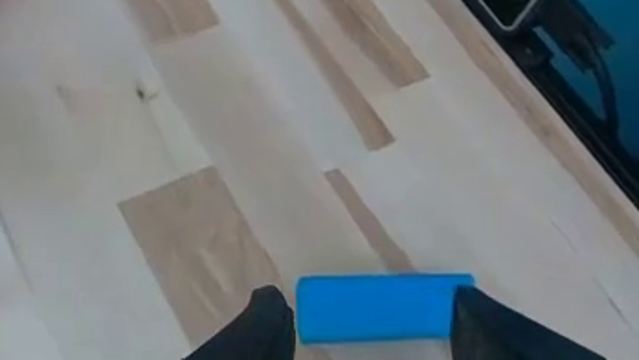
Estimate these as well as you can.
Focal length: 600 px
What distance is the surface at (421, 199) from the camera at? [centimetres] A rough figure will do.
~28 cm
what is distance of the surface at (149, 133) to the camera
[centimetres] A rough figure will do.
~27 cm
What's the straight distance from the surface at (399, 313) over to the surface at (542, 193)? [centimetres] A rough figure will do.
~11 cm
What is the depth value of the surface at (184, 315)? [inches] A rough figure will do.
~9 in
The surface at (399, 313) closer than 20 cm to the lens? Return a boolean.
False
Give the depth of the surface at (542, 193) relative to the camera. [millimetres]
~300 mm
